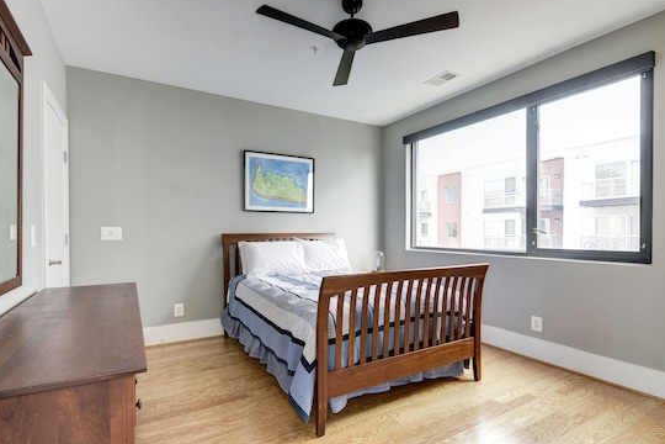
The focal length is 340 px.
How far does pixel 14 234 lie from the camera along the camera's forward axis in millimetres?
1475

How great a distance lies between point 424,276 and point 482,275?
0.56 metres

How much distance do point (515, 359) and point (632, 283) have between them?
41.7 inches

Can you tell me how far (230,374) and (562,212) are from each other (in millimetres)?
2988

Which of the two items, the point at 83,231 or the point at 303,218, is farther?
the point at 303,218

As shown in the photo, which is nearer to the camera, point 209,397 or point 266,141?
point 209,397

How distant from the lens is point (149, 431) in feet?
6.00

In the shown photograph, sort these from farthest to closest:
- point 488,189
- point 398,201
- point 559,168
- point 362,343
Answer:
1. point 398,201
2. point 488,189
3. point 559,168
4. point 362,343

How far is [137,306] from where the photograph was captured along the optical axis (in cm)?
150

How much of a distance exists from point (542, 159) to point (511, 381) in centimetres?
187

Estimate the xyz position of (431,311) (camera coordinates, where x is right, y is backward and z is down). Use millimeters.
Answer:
(678, -2328, 616)

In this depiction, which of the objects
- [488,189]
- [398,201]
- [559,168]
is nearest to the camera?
[559,168]

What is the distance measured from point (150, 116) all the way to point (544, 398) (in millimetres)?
3948

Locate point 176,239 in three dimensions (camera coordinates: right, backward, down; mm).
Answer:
(-1547, -3357, 183)

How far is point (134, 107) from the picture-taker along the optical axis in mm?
3204

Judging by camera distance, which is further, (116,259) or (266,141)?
(266,141)

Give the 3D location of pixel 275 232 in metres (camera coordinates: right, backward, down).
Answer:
(-0.66, -3.89, 0.13)

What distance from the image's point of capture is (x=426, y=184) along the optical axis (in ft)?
14.0

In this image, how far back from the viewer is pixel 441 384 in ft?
7.99

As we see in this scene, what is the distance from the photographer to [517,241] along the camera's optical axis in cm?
320

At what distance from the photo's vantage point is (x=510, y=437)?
5.93ft

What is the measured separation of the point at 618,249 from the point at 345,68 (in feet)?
7.79

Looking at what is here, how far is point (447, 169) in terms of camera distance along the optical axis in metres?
3.99
